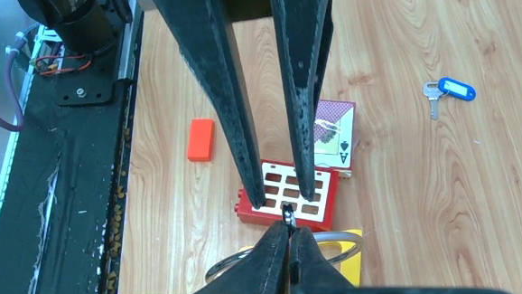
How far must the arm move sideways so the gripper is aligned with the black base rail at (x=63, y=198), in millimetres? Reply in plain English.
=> Laterally, the black base rail at (x=63, y=198) lies away from the gripper tips by 267 millimetres left.
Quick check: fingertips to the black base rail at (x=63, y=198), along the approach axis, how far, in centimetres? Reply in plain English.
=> The forward distance from the fingertips along the tool axis to the black base rail at (x=63, y=198) is 18.2 centimetres.
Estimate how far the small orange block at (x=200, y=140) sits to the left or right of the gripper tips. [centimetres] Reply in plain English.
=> To be in line with the small orange block at (x=200, y=140), the fingertips should slide 11.7 centimetres left.
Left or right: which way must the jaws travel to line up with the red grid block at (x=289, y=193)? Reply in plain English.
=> The red grid block at (x=289, y=193) is positioned to the gripper's left.
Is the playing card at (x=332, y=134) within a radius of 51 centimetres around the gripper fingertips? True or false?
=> True.
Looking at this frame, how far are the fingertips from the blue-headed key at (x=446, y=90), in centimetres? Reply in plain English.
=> Measured from the fingertips, the blue-headed key at (x=446, y=90) is 40.0 centimetres away.
